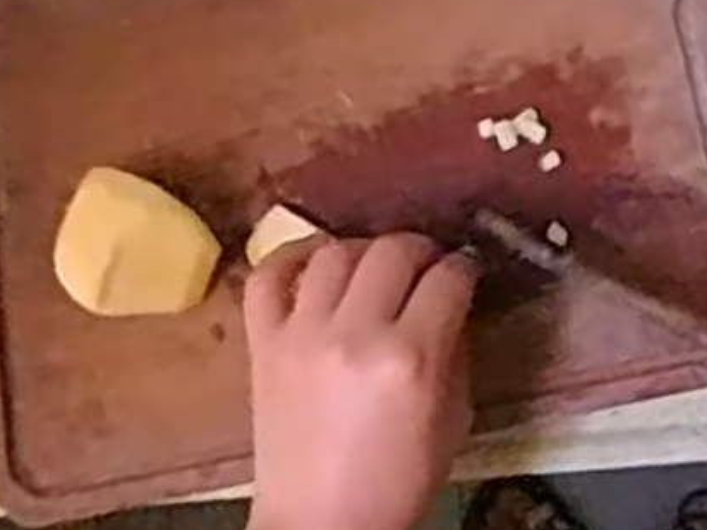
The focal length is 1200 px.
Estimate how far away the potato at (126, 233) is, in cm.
48.5
